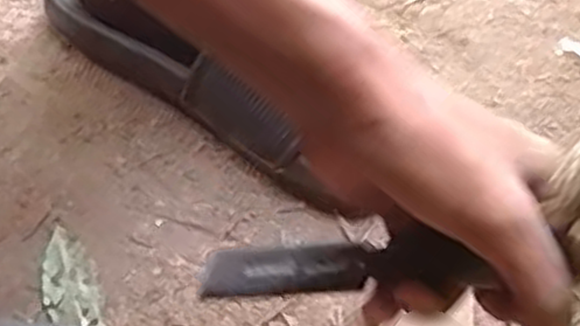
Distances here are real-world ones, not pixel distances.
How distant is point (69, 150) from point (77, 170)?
1.6cm

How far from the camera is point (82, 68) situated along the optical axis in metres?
0.559

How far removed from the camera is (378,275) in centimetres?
32.0

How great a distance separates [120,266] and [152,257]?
0.018 metres

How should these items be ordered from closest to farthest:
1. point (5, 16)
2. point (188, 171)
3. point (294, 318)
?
1. point (294, 318)
2. point (188, 171)
3. point (5, 16)

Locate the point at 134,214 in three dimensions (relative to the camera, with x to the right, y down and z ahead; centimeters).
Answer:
(-9.3, 3.1, 50.9)

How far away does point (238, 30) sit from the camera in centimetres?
27.5

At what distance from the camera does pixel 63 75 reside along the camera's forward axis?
0.559 meters

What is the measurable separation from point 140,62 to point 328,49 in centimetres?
29.4

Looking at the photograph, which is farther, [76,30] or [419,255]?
[76,30]

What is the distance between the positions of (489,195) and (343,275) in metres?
0.096

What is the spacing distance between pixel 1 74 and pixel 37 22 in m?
0.046

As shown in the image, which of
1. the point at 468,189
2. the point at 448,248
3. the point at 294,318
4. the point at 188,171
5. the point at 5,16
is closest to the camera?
the point at 468,189

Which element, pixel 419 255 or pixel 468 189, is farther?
pixel 419 255

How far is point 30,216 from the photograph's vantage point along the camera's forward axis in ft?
1.683

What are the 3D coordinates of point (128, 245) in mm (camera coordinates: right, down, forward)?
(-94, 49, 500)

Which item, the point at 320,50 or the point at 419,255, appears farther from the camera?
the point at 419,255

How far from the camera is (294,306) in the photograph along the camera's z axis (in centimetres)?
47.9

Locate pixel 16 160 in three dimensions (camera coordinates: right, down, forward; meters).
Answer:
(-0.167, -0.001, 0.529)

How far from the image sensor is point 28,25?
22.72 inches

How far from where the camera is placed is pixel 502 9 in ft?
1.978

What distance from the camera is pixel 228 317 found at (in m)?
0.477

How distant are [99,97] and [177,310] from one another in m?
0.156
